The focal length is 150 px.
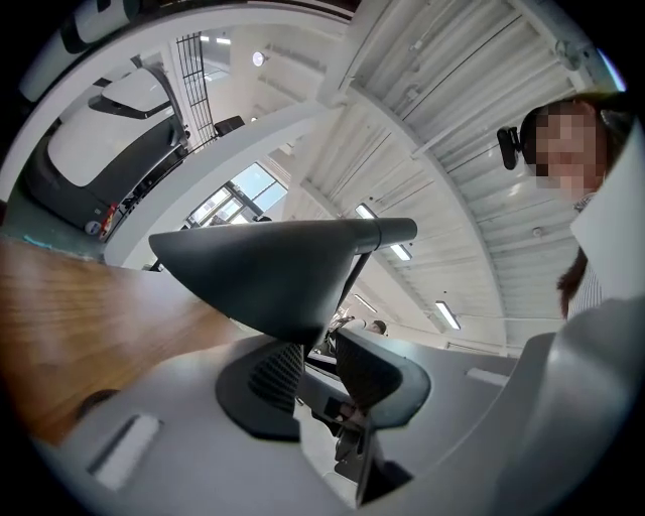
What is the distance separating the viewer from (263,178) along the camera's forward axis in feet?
22.893

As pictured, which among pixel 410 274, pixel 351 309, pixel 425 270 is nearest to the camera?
pixel 425 270

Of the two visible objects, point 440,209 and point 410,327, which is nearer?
point 440,209

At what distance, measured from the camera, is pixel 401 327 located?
4.986 metres

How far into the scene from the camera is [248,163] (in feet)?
3.514

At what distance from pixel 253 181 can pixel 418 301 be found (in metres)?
8.383

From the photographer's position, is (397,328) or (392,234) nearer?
(392,234)

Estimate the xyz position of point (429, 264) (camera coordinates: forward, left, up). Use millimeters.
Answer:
(2474, -1996, -145)

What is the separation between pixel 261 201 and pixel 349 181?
5791 mm

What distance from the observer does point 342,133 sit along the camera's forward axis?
67.01 inches

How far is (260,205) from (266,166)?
2.148m

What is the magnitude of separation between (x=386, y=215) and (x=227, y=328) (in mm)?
2515

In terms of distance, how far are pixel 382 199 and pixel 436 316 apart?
12.532 feet

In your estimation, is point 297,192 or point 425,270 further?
point 297,192

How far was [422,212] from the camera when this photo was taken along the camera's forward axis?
73.13 inches

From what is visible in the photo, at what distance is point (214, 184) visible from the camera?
0.919 m

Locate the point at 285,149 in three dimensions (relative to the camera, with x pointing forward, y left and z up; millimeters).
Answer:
(5770, 1590, 4705)

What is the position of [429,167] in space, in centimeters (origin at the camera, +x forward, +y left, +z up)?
(119.7, -107.0, 88.6)

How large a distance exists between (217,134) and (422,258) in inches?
138.75

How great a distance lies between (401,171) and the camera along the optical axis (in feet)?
5.371

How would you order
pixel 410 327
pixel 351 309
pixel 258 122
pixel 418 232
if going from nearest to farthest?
pixel 258 122, pixel 418 232, pixel 410 327, pixel 351 309

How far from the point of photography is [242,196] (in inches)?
255.59

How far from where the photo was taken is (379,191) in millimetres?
2095
